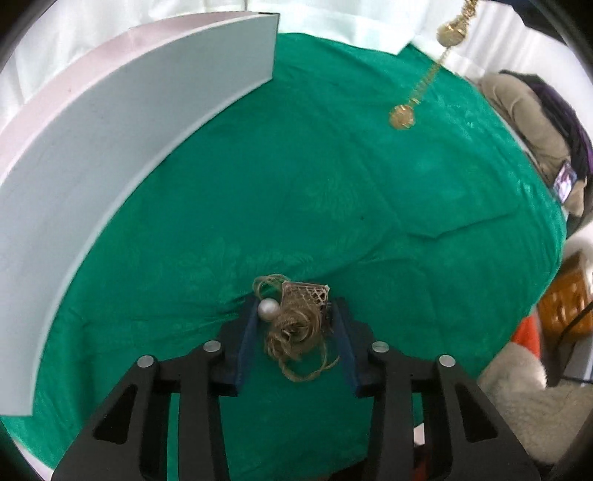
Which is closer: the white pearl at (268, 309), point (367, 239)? the white pearl at (268, 309)
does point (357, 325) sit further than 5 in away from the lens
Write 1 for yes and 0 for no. 0
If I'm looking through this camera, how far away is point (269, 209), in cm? ~14 cm
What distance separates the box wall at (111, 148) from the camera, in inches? ~4 in
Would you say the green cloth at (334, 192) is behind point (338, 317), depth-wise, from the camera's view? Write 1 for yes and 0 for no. 1
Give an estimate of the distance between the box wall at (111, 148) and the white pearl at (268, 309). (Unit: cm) ~15 cm
